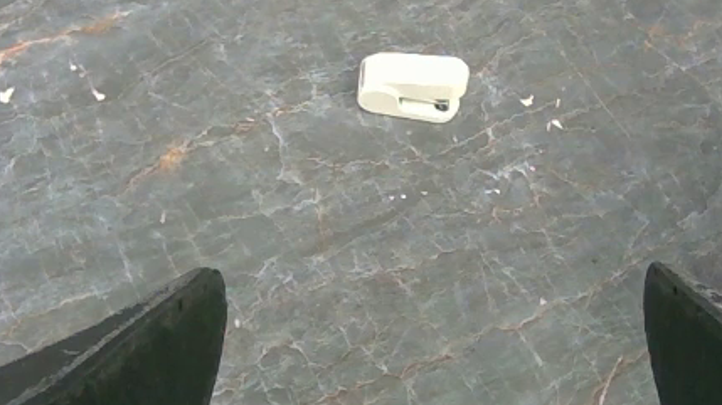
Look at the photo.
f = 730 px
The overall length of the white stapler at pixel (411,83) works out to 6.6 centimeters.
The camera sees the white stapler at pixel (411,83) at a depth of 43.9 centimeters.
